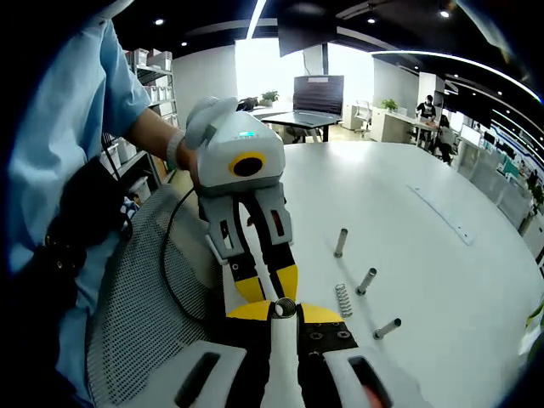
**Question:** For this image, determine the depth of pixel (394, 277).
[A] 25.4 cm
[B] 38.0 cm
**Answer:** A

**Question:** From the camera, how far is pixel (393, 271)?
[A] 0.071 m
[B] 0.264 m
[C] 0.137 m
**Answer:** B

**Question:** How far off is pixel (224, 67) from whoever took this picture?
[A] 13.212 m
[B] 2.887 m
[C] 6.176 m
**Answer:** B

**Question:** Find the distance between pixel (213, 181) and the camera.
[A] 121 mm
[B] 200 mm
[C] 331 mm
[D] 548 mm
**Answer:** A

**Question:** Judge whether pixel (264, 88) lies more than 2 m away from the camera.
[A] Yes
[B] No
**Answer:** A

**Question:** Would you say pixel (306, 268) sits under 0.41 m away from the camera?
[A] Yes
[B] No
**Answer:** A

